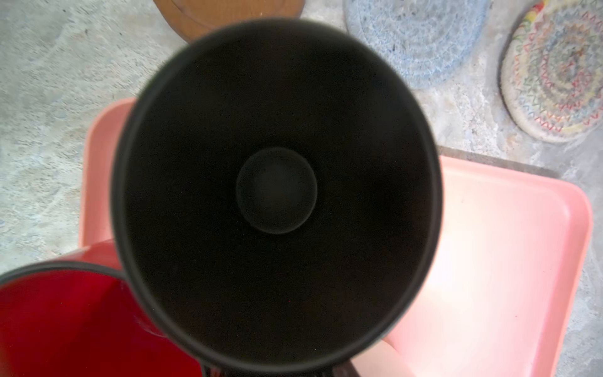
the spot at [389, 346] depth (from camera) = 17 cm
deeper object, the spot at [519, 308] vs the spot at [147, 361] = the spot at [519, 308]
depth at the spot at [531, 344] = 19 cm
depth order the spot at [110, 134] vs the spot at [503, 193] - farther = the spot at [503, 193]
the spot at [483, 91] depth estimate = 17 cm
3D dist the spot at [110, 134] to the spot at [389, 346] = 25 cm
